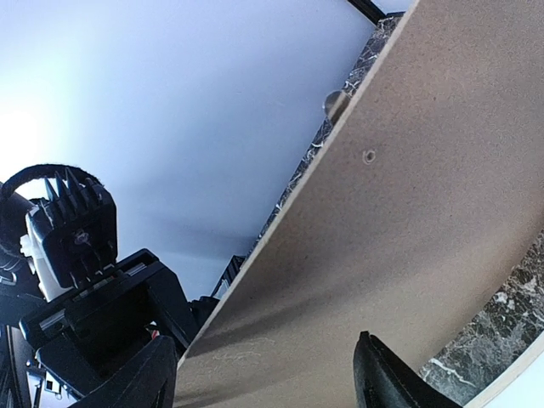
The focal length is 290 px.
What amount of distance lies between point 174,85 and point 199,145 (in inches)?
5.45

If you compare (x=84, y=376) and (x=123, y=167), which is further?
(x=123, y=167)

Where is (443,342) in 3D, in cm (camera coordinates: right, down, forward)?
(18.8, 14.6, 24.3)

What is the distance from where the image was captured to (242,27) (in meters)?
0.521

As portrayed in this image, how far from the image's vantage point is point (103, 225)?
0.374 ft

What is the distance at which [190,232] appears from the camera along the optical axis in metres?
0.681

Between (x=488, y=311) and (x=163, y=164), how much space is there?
0.610 meters

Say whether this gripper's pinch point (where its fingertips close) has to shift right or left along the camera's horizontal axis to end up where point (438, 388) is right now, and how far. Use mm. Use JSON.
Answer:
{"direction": "right", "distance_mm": 196}

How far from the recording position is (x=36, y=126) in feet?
1.510

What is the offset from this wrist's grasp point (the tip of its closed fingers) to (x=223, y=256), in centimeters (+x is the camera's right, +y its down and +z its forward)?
(-10.5, 8.2, 65.2)

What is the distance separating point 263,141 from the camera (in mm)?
638

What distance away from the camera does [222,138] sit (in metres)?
0.607

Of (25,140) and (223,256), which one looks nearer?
(25,140)

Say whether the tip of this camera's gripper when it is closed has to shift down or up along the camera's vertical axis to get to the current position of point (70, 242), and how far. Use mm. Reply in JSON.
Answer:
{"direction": "up", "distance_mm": 36}

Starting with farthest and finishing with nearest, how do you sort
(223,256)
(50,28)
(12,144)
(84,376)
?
1. (223,256)
2. (12,144)
3. (50,28)
4. (84,376)

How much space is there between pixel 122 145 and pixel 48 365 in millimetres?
520

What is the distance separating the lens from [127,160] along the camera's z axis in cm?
56.0

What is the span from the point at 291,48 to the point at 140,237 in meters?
0.545

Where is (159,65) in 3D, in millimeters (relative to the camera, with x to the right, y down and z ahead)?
(-206, -274, 503)

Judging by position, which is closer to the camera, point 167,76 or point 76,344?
point 76,344

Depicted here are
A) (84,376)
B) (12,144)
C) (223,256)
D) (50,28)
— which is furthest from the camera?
(223,256)

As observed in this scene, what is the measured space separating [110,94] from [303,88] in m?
0.411

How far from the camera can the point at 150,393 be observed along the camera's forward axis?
74mm

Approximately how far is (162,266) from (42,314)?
0.081m

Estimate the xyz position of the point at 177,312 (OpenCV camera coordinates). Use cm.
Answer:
(-4.8, 5.9, 14.8)

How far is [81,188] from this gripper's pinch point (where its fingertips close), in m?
0.092

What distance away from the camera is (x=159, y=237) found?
2.149ft
